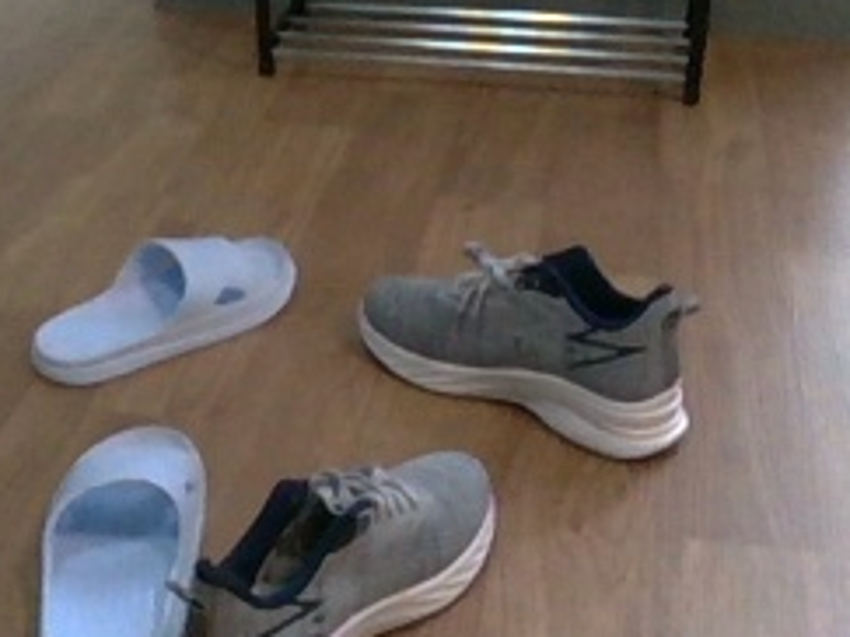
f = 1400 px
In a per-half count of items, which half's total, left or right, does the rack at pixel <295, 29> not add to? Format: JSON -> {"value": "right"}
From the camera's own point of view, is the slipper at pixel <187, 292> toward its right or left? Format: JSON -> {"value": "left"}
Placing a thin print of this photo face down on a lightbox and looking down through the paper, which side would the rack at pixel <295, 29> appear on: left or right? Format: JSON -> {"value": "right"}
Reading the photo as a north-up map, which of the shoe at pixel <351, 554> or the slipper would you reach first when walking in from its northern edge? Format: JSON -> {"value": "the slipper"}
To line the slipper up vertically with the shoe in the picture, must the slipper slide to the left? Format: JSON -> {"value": "no"}
